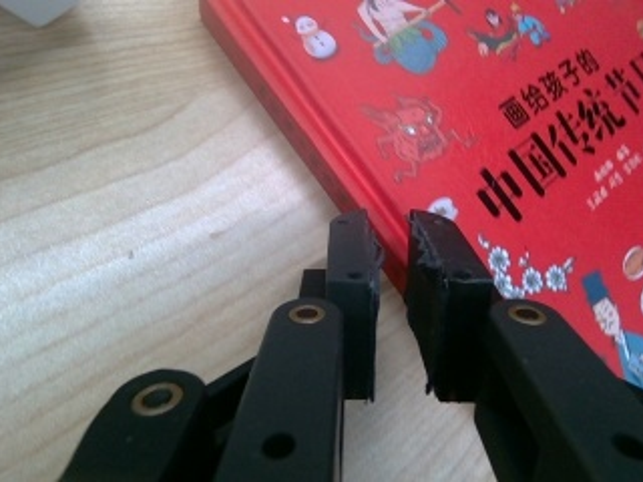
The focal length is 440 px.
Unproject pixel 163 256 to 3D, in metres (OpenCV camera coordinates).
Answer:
(-0.036, 0.003, 0.102)

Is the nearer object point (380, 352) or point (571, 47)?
point (380, 352)

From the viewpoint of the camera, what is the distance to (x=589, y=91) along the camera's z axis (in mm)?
145

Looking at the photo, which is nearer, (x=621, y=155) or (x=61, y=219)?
(x=61, y=219)

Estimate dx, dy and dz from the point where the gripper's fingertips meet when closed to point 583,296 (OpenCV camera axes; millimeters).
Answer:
(54, 9, 2)

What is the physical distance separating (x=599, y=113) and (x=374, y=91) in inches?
3.55

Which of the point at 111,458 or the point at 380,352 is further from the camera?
the point at 380,352

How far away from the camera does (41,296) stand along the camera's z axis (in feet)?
0.30

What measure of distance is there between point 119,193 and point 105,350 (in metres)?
0.04

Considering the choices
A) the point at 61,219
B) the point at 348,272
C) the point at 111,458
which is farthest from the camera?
the point at 61,219

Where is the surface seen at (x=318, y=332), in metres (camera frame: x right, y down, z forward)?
(0.000, 0.014, 0.067)

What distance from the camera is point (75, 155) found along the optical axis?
103 mm

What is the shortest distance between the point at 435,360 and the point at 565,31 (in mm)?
141

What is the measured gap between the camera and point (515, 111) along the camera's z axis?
12.6 centimetres

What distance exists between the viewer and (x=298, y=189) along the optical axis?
11.5 cm

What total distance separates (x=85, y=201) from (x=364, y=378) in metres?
0.07

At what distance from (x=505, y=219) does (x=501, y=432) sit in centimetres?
6.1

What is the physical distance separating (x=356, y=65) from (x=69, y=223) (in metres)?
0.08

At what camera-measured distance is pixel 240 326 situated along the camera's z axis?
0.335 ft

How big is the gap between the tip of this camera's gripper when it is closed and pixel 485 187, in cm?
3.3

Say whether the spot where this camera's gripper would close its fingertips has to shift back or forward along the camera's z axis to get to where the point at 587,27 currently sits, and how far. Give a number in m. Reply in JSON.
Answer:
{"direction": "forward", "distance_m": 0.046}

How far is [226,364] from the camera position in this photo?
0.10 meters

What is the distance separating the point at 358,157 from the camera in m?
0.10

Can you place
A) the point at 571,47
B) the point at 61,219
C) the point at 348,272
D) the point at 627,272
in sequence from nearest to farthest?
the point at 348,272 → the point at 61,219 → the point at 627,272 → the point at 571,47

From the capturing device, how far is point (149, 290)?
9.9 cm

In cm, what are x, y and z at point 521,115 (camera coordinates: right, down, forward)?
(6.0, -3.8, 12.7)

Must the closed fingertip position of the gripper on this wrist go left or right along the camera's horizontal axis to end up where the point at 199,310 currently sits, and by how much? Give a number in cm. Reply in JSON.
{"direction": "left", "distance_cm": 4.4}
